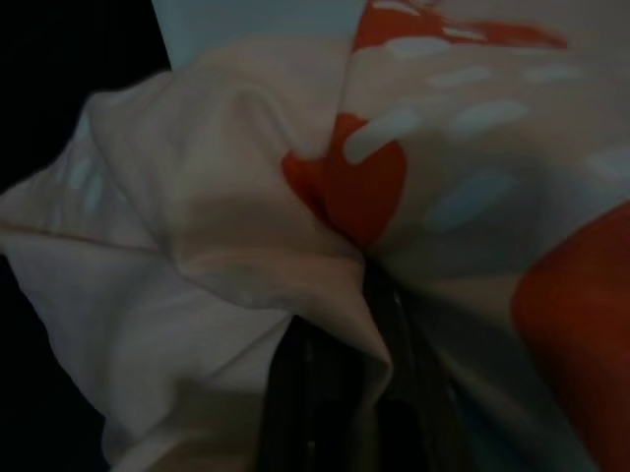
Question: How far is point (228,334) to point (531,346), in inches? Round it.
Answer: 3 inches.

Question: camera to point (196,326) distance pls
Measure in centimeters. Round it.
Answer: 10 centimeters.

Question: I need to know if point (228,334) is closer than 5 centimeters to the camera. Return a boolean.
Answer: False

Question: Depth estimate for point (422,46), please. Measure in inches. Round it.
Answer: 4 inches.

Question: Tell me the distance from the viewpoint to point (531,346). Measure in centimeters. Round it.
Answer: 7 centimeters.

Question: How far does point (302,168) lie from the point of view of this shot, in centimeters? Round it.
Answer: 9 centimeters.

